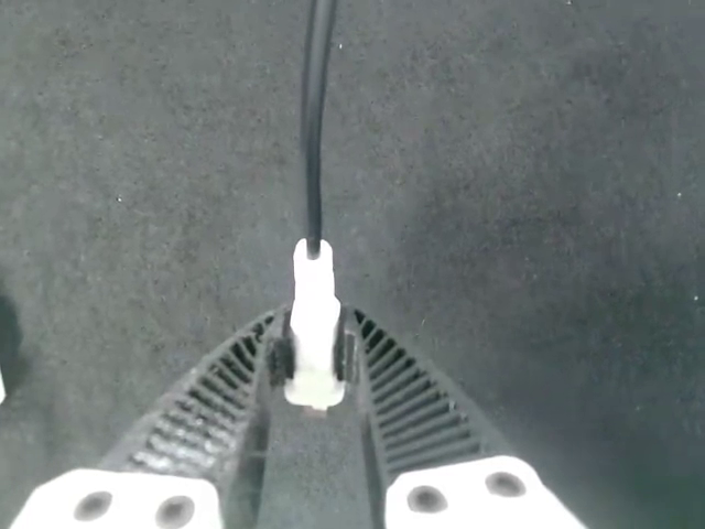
The distance between the lens and the plug located at 314,332 is 123 mm.
The distance between the lens and point 354,58 is 205 mm.
The distance between the lens and point 271,72 is 207 mm.
The distance between the lens and point 150,359 is 189 mm.
The distance between the lens and point 578,197 is 188 mm.
